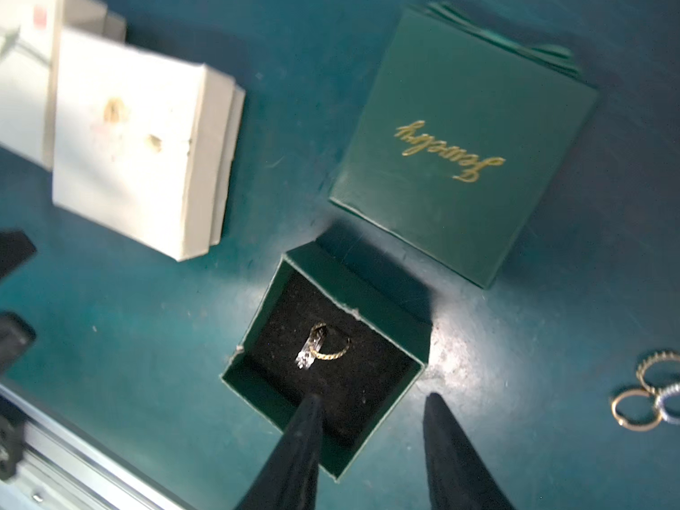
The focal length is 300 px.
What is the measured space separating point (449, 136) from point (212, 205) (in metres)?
0.128

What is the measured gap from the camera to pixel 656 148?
0.372ft

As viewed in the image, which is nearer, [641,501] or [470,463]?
[470,463]

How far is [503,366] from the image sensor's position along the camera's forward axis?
0.148 m

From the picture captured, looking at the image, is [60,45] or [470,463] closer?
[470,463]

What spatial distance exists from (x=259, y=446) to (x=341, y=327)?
10.7 cm

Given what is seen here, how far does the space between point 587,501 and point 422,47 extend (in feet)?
0.714

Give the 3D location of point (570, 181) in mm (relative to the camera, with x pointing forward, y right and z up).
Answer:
(126, 103, 30)

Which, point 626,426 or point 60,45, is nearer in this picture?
point 626,426

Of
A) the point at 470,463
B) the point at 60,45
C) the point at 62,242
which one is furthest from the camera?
the point at 62,242

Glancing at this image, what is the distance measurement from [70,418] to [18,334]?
0.718ft

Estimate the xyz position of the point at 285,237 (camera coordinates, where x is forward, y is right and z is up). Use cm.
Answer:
(17.8, -3.1, 0.9)

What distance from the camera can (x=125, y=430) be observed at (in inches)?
9.99

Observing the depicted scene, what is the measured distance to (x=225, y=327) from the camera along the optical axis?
0.668 ft

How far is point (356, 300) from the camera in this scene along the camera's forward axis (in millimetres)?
147

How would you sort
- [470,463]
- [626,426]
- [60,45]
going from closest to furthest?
[470,463]
[626,426]
[60,45]

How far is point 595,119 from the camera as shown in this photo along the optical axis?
11.9 centimetres

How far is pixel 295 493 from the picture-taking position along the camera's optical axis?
69mm

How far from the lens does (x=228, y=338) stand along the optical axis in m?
0.204

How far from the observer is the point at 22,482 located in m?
0.312

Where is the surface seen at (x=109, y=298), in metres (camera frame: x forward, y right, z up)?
(0.234, -0.166, -0.030)

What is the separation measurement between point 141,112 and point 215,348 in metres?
0.135
